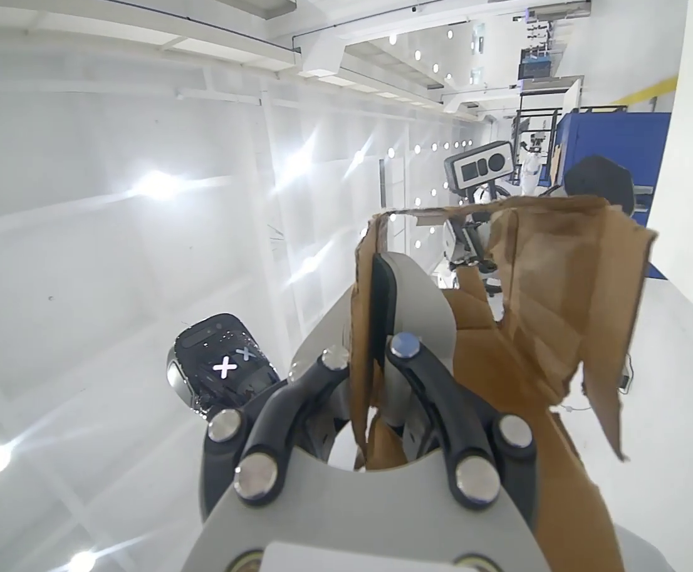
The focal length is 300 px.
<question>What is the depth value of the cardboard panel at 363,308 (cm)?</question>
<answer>around 10.1 centimeters</answer>
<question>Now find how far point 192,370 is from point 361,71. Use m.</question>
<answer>around 5.497 meters</answer>
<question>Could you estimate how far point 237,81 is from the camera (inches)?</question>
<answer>around 137.6 inches</answer>
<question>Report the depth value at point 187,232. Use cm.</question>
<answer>around 342.3 centimeters</answer>
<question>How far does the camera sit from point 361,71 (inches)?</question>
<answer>around 181.8 inches</answer>
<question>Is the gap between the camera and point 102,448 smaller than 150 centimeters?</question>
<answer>no</answer>
